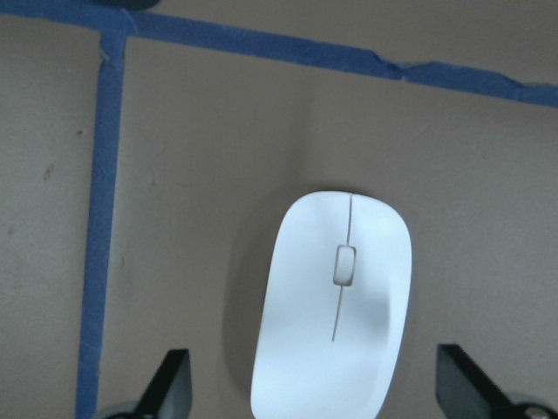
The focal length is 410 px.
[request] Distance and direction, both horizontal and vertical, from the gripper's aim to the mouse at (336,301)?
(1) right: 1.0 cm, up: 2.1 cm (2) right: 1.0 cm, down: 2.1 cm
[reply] (1)
